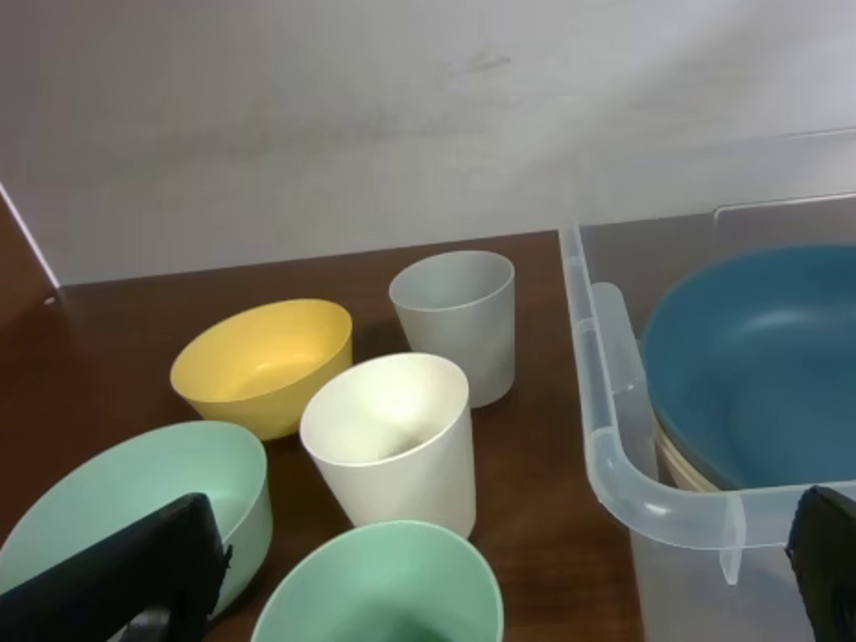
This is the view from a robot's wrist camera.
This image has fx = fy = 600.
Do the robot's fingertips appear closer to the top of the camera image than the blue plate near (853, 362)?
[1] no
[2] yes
1
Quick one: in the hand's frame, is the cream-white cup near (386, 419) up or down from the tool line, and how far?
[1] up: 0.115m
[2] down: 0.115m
2
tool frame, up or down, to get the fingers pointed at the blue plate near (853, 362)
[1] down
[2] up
1
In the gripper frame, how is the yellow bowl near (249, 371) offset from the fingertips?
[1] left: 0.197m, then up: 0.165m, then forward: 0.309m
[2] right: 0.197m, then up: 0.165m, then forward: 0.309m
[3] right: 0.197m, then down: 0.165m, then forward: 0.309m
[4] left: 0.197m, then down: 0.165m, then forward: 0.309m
4
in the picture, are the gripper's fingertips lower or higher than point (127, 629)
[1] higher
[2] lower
1
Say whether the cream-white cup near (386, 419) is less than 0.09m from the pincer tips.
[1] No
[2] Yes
1
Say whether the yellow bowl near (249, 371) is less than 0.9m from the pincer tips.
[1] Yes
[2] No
1
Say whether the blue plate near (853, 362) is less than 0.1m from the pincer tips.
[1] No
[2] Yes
1
